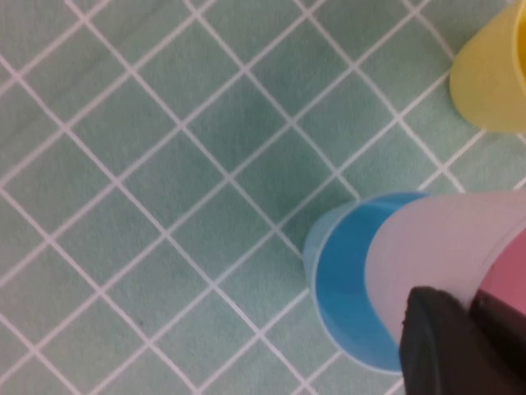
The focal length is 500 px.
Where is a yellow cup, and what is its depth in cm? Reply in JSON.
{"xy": [488, 72], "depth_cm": 24.6}
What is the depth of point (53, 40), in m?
0.29
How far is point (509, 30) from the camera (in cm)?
22.6
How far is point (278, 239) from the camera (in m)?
0.29
